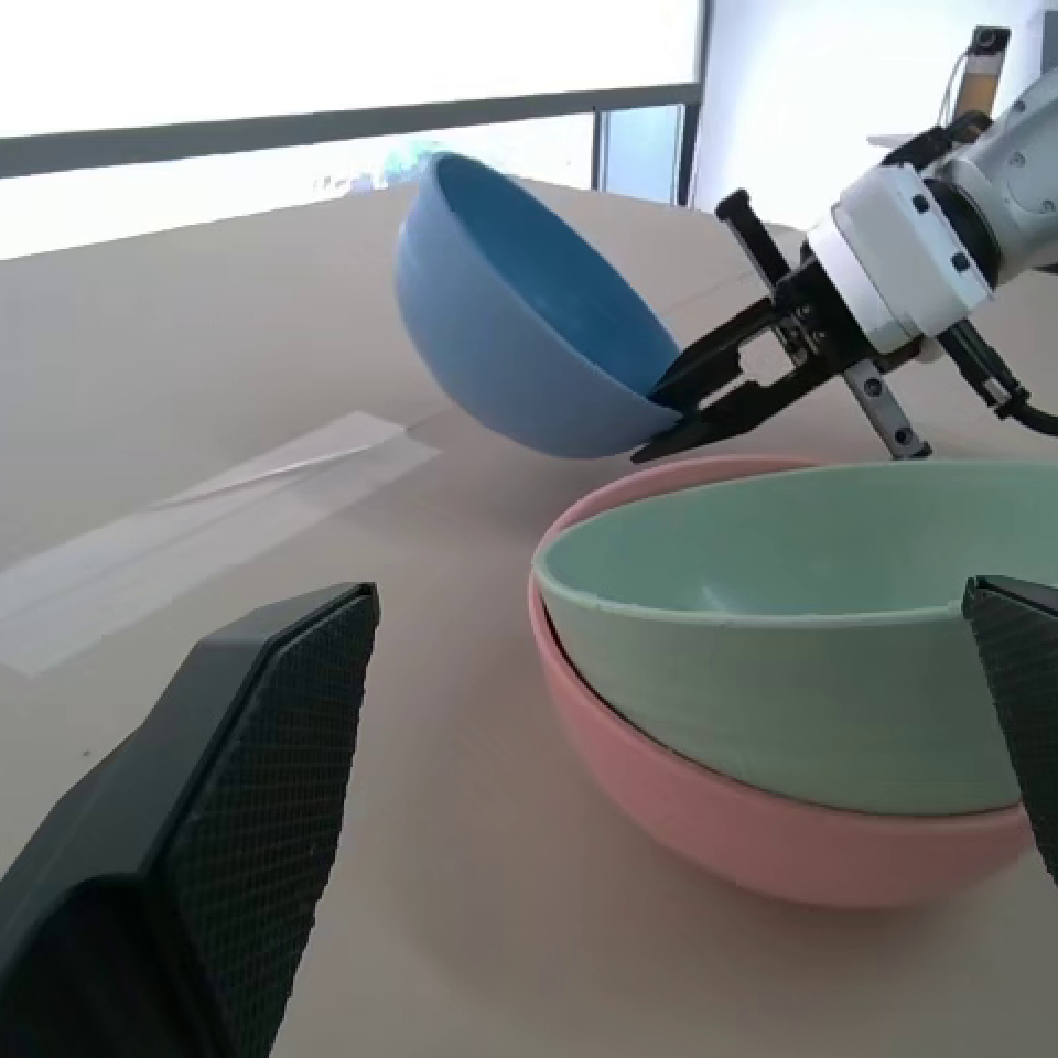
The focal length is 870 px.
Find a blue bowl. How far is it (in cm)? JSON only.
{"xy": [523, 325], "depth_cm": 27.9}
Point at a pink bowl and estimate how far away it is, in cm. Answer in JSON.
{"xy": [794, 849], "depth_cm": 15.9}
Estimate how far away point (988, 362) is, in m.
0.29
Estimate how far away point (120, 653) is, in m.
0.28
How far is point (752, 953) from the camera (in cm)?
19.1
